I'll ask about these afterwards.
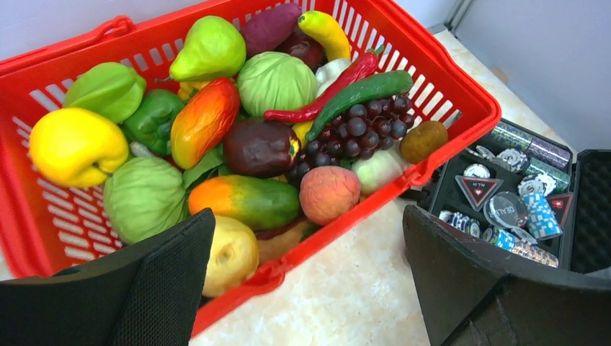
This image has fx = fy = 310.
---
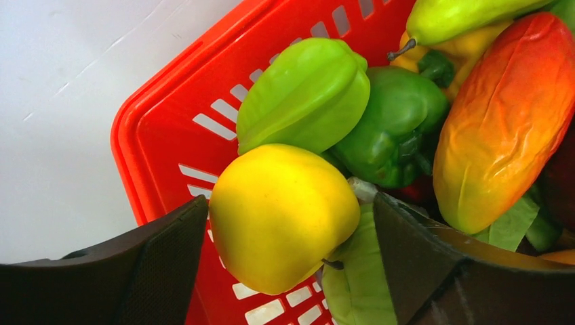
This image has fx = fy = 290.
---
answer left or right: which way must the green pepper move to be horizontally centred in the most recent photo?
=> left
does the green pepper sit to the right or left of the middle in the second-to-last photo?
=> left
